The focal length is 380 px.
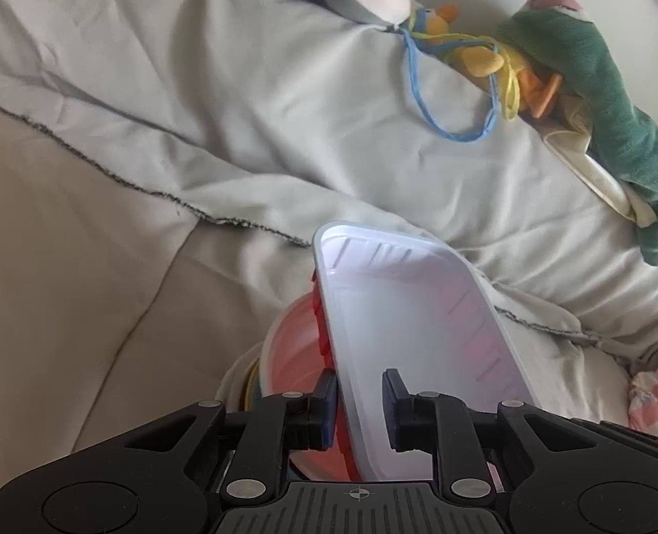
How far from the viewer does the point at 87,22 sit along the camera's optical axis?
0.44 metres

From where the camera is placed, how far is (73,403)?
0.783 ft

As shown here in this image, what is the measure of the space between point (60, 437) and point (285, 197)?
40.0cm

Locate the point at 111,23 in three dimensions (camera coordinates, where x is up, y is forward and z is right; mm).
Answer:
(392, 443, -354)

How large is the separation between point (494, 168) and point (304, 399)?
21.71 inches

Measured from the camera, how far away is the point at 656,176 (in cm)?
45.3

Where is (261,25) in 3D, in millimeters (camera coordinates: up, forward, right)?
(331, 443, -98)

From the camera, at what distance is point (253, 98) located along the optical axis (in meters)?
0.48

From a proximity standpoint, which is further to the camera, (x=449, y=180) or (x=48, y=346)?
(x=449, y=180)

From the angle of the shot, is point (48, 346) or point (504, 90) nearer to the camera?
point (48, 346)

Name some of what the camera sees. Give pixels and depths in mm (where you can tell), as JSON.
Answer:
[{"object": "grey-white blanket", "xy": [203, 127], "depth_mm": 529}, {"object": "white rectangular plastic tray", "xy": [406, 317]}, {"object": "green plush", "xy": [612, 102], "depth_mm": 425}]

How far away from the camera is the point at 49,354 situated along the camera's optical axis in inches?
9.85

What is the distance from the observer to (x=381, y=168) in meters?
0.56

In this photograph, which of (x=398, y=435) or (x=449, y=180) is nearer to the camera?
(x=398, y=435)

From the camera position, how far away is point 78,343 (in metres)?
0.28

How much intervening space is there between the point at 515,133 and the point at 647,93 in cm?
53.2

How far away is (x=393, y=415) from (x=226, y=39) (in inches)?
20.52

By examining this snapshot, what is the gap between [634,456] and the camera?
0.05 meters
